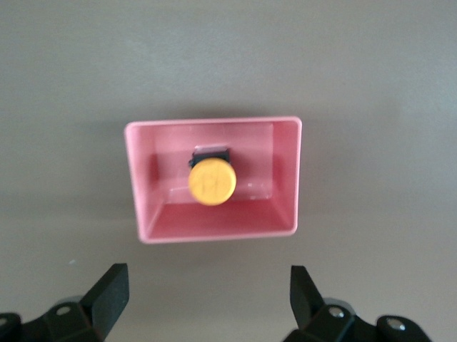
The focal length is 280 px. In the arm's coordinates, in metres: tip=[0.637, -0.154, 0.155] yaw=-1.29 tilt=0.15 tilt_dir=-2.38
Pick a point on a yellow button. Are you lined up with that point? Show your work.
Yellow button: pixel (211, 177)
Where the gripper would land: (209, 190)
Error right in the picture ≈ 0.003 m
Error up in the picture ≈ 0.038 m
Picture right, in the arm's axes = (cos(yaw), sin(yaw)) = (cos(-1.29), sin(-1.29)) = (0.277, -0.961)
Picture up, in the arm's axes = (-sin(yaw), cos(yaw)) = (0.961, 0.277)
Move = error right × picture right + error up × picture up = 0.003 × (0.277, -0.961) + 0.038 × (0.961, 0.277) = (0.037, 0.008) m
Target = tip + move = (0.637, -0.154) + (0.037, 0.008) = (0.674, -0.146) m
Distance to move = √(0.037² + 0.008²) = 0.038 m
Lined up (within 0.02 m)? 0.038 ≥ 0.02, so no
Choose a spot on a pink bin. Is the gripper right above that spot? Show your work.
Pink bin: pixel (260, 209)
Where the gripper would land: (209, 190)
Error right in the picture ≈ 0.055 m
Error up in the picture ≈ -0.016 m
Picture right, in the arm's axes = (cos(yaw), sin(yaw)) = (cos(-1.29), sin(-1.29)) = (0.277, -0.961)
Picture up, in the arm's axes = (-sin(yaw), cos(yaw)) = (0.961, 0.277)
Move = error right × picture right + error up × picture up = 0.055 × (0.277, -0.961) + (-0.016) × (0.961, 0.277) = (0.000, -0.057) m
Target = tip + move = (0.637, -0.154) + (0.000, -0.057) = (0.637, -0.211) m
Distance to move = √(0.000² + (-0.057)²) = 0.057 m
Lined up (within 0.02 m)? 0.057 ≥ 0.02, so no
